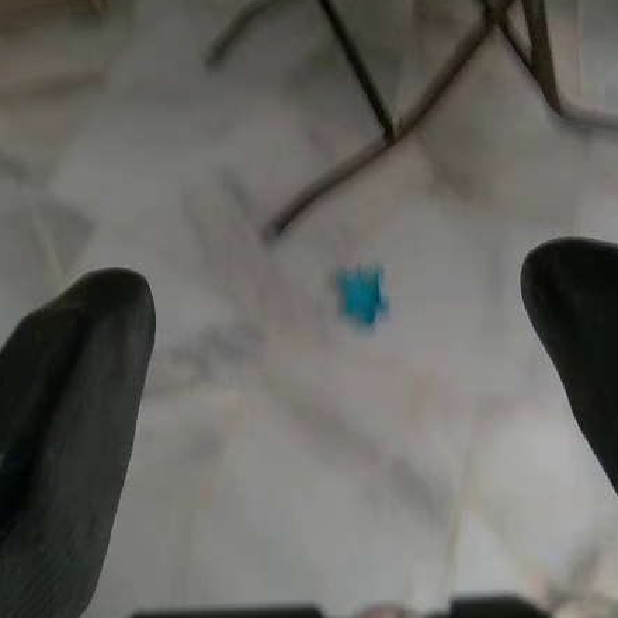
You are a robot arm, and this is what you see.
The small turquoise scrap @ column 364, row 304 width? Reply in plain English. 62 millimeters or so.
Tell me how long the small turquoise scrap @ column 364, row 304 is, end to end. Reply in plain English. around 91 millimeters
What is the distance between the camera and the small turquoise scrap @ column 364, row 304? Reply in plain English. 798 millimeters, roughly.
